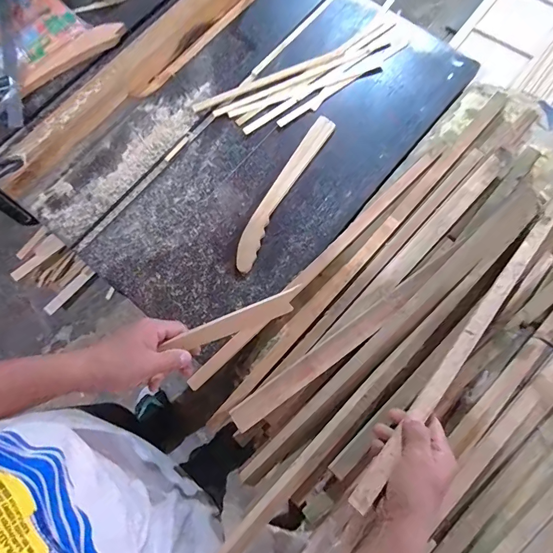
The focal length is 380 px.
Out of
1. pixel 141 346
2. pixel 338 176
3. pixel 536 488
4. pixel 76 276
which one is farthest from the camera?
pixel 76 276

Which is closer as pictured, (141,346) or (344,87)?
(141,346)

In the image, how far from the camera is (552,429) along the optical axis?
539 millimetres

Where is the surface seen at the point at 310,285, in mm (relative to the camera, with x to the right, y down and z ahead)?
(56, 14, 624)

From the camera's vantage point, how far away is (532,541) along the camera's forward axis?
0.495 meters

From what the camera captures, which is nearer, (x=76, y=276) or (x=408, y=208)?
(x=408, y=208)

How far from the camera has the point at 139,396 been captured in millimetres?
1411

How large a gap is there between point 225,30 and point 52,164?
42.7cm

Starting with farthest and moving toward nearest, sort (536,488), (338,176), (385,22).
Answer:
1. (385,22)
2. (338,176)
3. (536,488)

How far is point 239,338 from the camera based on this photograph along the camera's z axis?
577 millimetres

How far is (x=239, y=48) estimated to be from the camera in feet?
2.457

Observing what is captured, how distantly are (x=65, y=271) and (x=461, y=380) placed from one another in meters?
1.493

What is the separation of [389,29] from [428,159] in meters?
0.299

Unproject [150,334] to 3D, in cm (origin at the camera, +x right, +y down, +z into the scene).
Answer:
(-15.3, 7.0, 46.1)

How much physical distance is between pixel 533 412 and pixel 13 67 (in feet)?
3.462

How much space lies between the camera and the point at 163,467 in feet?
1.934

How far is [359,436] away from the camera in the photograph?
512mm

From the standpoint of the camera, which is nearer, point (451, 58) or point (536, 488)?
point (536, 488)

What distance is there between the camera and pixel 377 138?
68.5cm

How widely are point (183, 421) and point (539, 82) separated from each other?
1417mm

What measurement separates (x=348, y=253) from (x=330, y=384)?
0.712 feet

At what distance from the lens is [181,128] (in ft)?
2.315

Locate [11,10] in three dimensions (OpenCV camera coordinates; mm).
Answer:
(-520, -522, 748)
